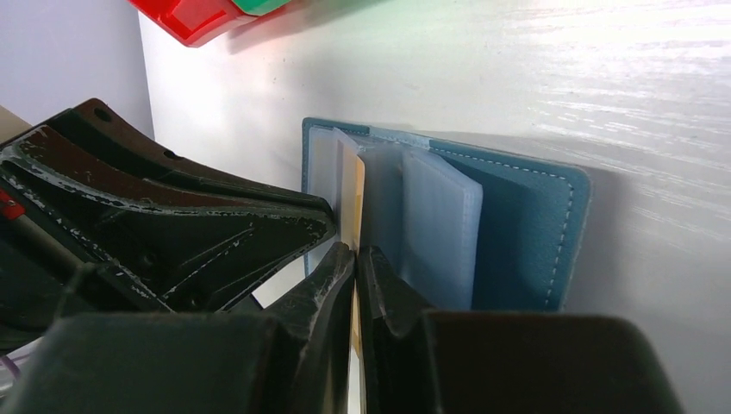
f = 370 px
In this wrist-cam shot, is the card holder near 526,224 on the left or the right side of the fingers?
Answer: In the photo, the card holder near 526,224 is found to the right of the gripper.
